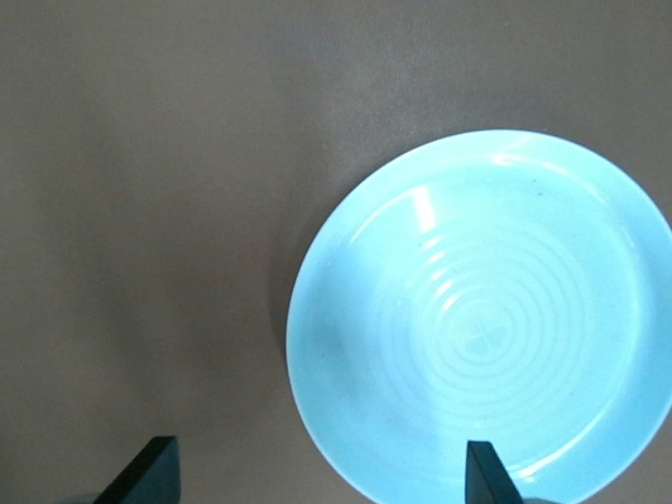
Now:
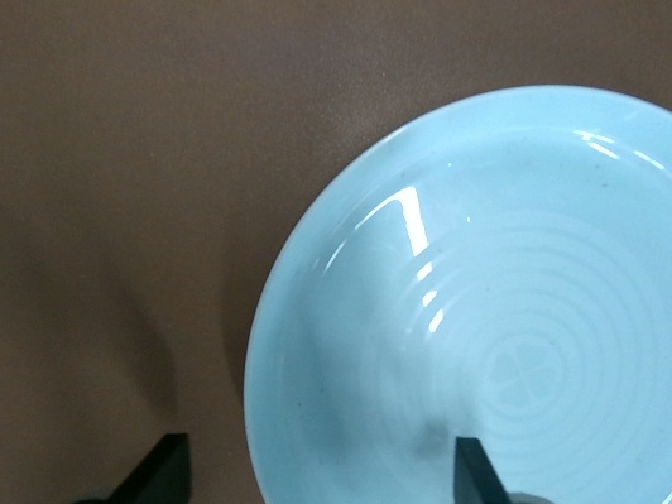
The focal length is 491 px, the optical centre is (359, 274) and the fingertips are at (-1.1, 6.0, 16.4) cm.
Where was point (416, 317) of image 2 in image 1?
[405, 292]
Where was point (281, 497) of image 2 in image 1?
[314, 419]
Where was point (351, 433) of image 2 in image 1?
[360, 375]
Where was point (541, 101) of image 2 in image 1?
[491, 139]
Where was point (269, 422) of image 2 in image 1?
[304, 367]
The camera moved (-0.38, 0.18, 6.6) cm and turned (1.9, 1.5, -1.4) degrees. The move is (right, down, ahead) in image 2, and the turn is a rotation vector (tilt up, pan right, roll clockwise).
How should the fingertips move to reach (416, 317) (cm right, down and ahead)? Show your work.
Match in image 1: (405, 292)
Lens distortion: small
With the camera's turn undone = (405, 292) rotated by (-1.9, -1.5, 1.4) degrees = (391, 309)
Shift in x = 391 - 416 = -25 px
Pixels from centre = 391 - 359 = 32 px
Depth = (focal length * move right - pixels from centre * move ahead) / shift = (491 * (-0.38) - 32 * 6.6) / (-25) = (-186.58 - 211.2) / (-25) = -397.78 / (-25) = 15.9 cm
Right of the camera = (x - centre x) * depth / focal length = (416 - 359) * 15.9 / 491 = 1.8 cm
Down from the camera = (y - centre y) * depth / focal length = (317 - 274) * 15.9 / 491 = 1.4 cm
From the fingertips = (right, down, depth) - fingertips = (1.8, 1.4, 15.9) - (-1.1, 6.0, 16.4) = (2.9, -4.6, -0.5) cm
Between the fingers? no
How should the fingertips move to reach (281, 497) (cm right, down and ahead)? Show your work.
Match in image 1: (314, 419)
Lens distortion: small
With the camera's turn undone = (314, 419) rotated by (-1.9, -1.5, 1.4) degrees = (297, 436)
Shift in y = 436 - 497 = -61 px
Pixels from centre = 436 - 274 = 162 px
Depth = (focal length * move down - pixels from centre * move ahead) / shift = (491 * 0.18 - 162 * 6.6) / (-61) = (88.38 - 1069.2) / (-61) = -980.82 / (-61) = 16.1 cm
Right of the camera = (x - centre x) * depth / focal length = (281 - 359) * 16.1 / 491 = -2.6 cm
Down from the camera = (y - centre y) * depth / focal length = (497 - 274) * 16.1 / 491 = 7.3 cm
From the fingertips = (right, down, depth) - fingertips = (-2.6, 7.3, 16.1) - (-1.1, 6.0, 16.4) = (-1.5, 1.3, -0.3) cm
Between the fingers? maybe
